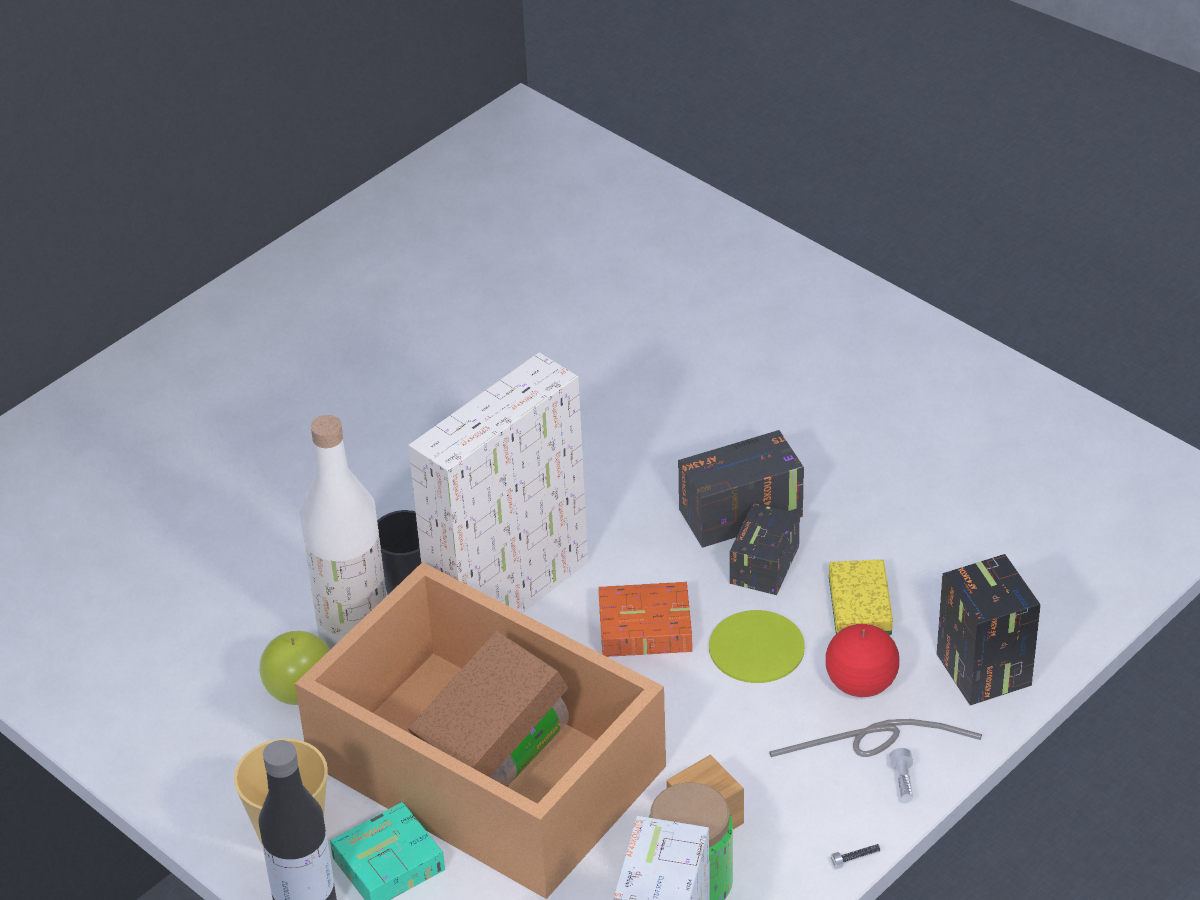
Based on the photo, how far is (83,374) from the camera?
127.39 inches

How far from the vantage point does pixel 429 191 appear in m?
3.465

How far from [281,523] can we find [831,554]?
1.975 ft

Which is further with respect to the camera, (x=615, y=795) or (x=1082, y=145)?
(x=1082, y=145)

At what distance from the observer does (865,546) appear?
2.990 meters

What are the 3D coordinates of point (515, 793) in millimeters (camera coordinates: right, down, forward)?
(-79, 322, 2602)

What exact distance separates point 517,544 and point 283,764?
46.0cm

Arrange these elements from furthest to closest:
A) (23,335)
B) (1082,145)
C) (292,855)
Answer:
(1082,145) > (23,335) > (292,855)

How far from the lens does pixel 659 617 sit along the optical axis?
2886 millimetres

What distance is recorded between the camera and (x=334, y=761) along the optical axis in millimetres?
2757

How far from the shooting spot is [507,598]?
2.898 m

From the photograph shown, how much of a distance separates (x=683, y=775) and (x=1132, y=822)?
1.369 meters

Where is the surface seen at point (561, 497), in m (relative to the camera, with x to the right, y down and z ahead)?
(-0.040, 0.049, 2.884)

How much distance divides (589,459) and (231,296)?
1.718 feet

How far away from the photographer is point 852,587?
2.912 metres

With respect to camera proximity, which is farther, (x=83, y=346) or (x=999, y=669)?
(x=83, y=346)

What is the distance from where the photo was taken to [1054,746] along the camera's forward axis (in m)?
3.982

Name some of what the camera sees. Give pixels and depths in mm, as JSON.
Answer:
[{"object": "box", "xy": [506, 486], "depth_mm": 2797}]
